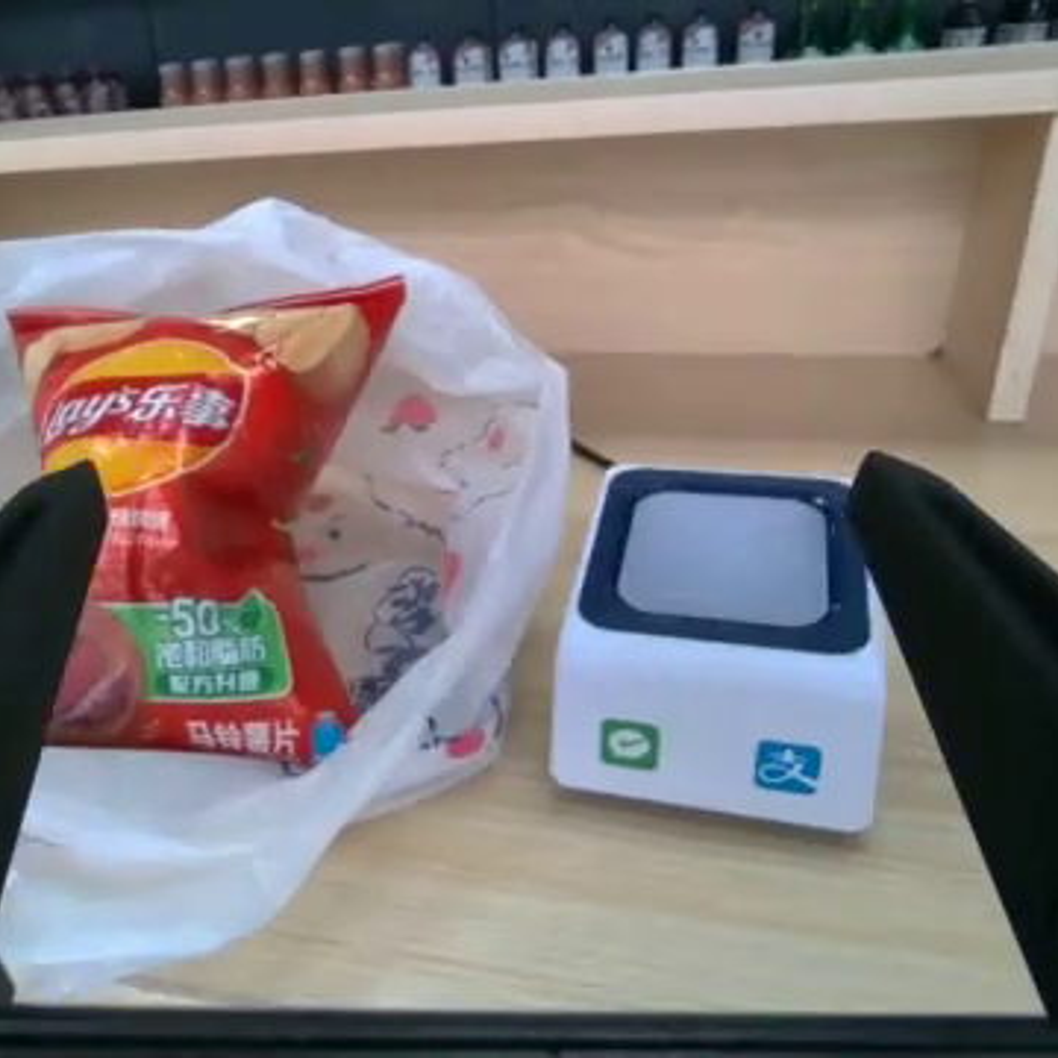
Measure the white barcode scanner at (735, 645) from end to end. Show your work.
Real size ≈ 9.0 cm
Opposite edges: (563, 628), (881, 660)
Size in the image = sqrt((881 - 563)^2 + (660 - 628)^2) = 320 px
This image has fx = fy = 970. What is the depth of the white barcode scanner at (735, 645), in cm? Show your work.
Distance from the camera = focal length * real size / size in the image = 970 * 9.0 / 320 = 27.3 cm
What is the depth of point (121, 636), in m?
0.306
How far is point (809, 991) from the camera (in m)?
0.249
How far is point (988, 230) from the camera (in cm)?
51.0
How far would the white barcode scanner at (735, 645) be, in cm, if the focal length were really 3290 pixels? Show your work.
Distance from the camera = focal length * real size / size in the image = 3290 * 9.0 / 320 = 92.5 cm
